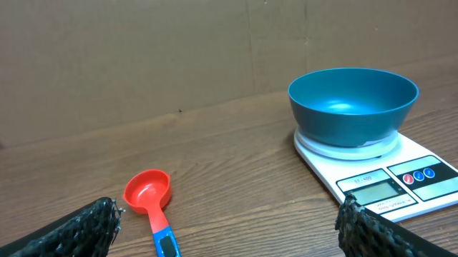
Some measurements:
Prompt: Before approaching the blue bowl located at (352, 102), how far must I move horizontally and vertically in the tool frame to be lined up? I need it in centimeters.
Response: 21.3cm to the right; 6.3cm down

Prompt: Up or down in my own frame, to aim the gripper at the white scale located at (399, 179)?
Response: down

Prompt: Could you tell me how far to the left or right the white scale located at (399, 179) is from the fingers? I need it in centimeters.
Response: 20.8cm to the right

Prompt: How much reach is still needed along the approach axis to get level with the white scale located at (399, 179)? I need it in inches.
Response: about 6.1in

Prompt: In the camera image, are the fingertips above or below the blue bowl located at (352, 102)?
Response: below

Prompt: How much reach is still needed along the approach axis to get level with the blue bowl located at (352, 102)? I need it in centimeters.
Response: about 31.1cm

